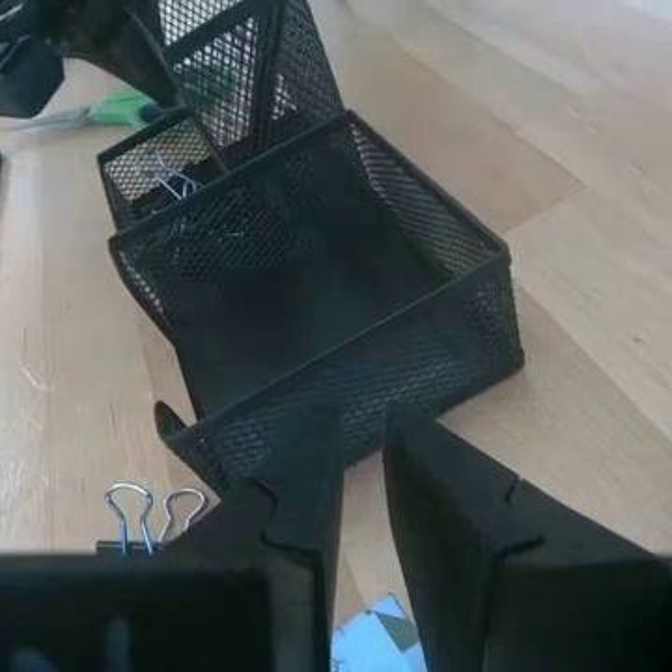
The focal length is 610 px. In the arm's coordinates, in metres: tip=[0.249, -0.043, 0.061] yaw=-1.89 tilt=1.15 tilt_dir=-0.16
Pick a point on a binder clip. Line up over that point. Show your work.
Binder clip: pixel (144, 512)
Spot straight below the gripper: (448, 590)
Offset right in the image ≈ -0.097 m
Offset up in the image ≈ 0.038 m
Image right, in the arm's axes = (cos(yaw), sin(yaw)) = (cos(-1.89), sin(-1.89)) = (-0.314, -0.949)
Image up, in the arm's axes = (-sin(yaw), cos(yaw)) = (0.949, -0.314)
Move = offset right * image right + offset up * image up = -0.097 * (-0.314, -0.949) + 0.038 * (0.949, -0.314) = (0.067, 0.080) m
Goal = tip + move = (0.249, -0.043) + (0.067, 0.080) = (0.316, 0.037) m
Distance to move = sqrt(0.067^2 + 0.080^2) = 0.104 m
Lined up to begin with (within 0.02 m)? 0.104 >= 0.02, so no
